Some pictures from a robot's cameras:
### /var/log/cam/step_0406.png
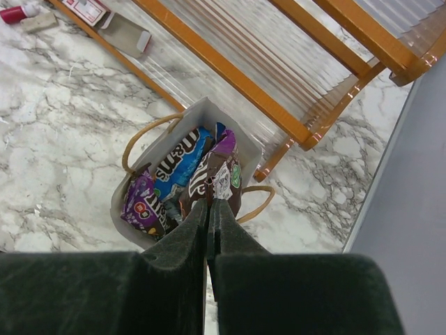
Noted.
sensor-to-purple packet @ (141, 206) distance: 10.9 inches
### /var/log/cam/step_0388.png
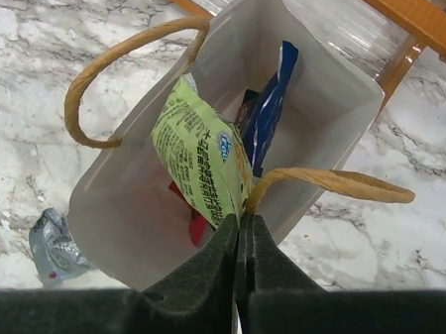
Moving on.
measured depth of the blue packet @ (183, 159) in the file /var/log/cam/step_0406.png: 12.8 inches
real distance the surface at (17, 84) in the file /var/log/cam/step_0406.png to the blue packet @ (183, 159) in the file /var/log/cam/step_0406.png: 13.6 inches
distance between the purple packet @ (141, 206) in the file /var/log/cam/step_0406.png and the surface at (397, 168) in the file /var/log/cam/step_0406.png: 19.1 inches
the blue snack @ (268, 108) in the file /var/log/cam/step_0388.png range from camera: 8.9 inches
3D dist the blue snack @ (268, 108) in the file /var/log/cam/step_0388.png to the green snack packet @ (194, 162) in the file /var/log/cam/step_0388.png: 3.8 inches
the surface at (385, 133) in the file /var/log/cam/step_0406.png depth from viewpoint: 20.8 inches
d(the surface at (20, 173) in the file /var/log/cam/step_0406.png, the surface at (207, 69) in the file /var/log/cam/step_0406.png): 14.0 inches
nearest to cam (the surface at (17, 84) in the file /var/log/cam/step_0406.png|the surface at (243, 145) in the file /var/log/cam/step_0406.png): the surface at (243, 145) in the file /var/log/cam/step_0406.png
